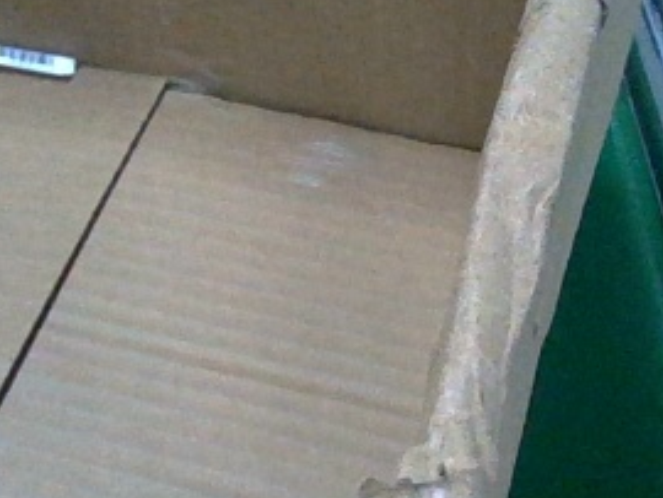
is point (131, 452) more distant from the lens than point (320, 121)
(Y/N)
N.

What is the depth separation between point (268, 452) and point (11, 30), the farther of the two, in m?
0.099 meters.

I want to know how far point (634, 214) is from the camera. In m, please.
0.354 meters.

From where this photo was taken, how far away is point (251, 391), in m?
0.305 meters.

the camera and point (87, 317) less than 0.2 meters apart? (Y/N)
N.

